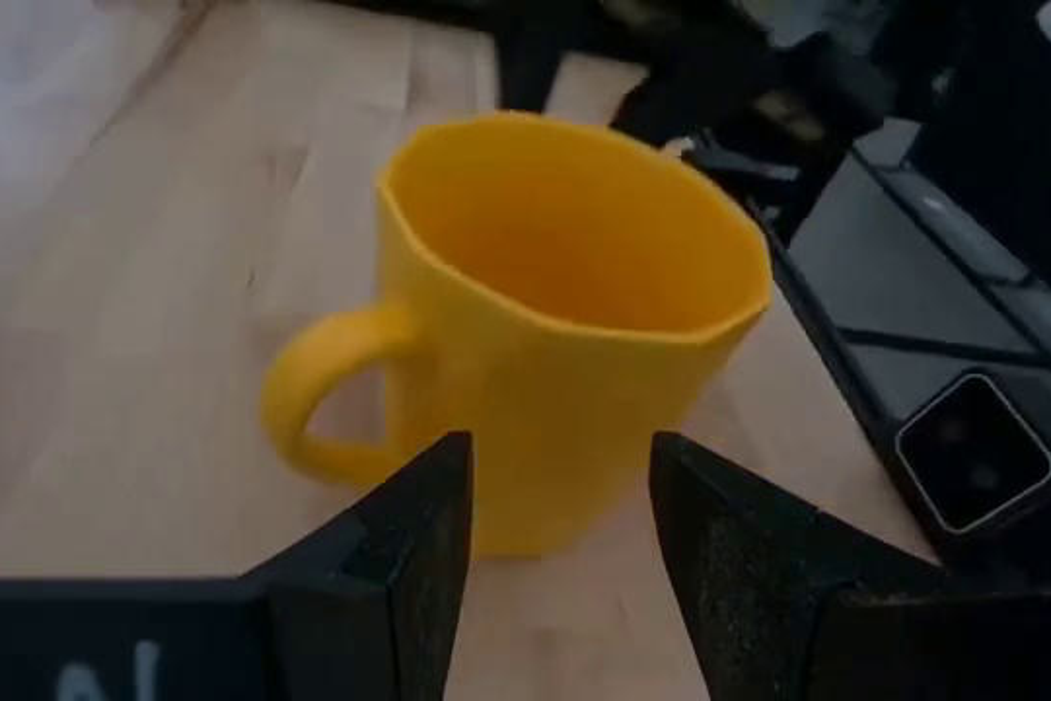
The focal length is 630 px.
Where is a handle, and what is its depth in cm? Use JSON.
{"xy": [361, 337], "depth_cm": 12.8}
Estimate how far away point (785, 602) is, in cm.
6.5
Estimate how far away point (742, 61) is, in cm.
19.5
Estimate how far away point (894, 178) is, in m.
2.738
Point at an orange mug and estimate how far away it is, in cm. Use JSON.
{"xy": [569, 367], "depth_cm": 12.1}
